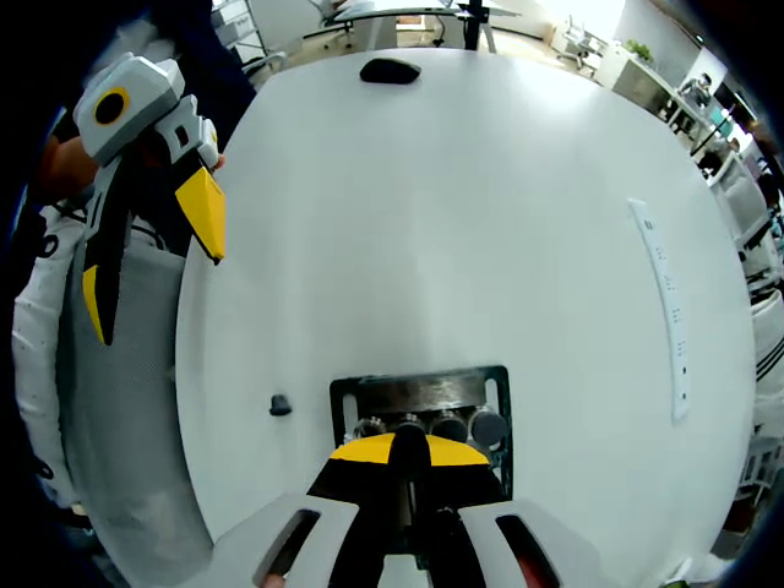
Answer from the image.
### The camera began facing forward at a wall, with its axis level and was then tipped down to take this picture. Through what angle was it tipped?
73°.

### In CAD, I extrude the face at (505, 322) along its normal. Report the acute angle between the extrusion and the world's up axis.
0°.

